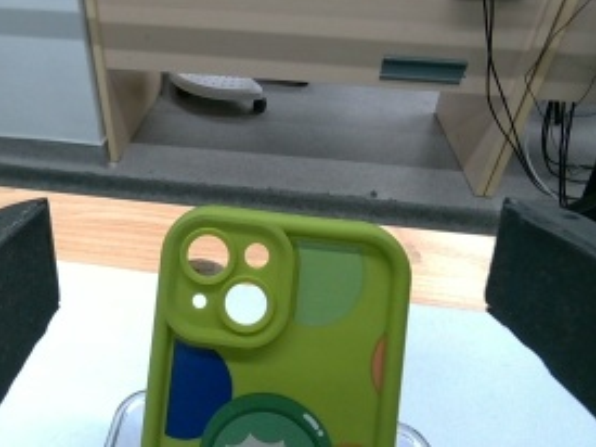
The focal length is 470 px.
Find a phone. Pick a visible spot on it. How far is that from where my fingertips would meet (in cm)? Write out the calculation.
Where the fingertips would meet: at (267, 222), depth: about 11.2 cm
Phone: at (282, 343), depth: about 14.7 cm
Forward = object depth - fingertip depth = 14.7 - 11.2 = 3.5 cm
Right of the fingertips: about 0.8 cm
Down from the fingertips: about 4.1 cm
Total distance = sqrt(forward^2 + right^2 + down^2) = sqrt(3.5^2 + 0.8^2 + 4.1^2) = 5.4 cm
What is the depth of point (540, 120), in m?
1.409
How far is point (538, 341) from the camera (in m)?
0.084
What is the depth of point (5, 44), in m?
1.350
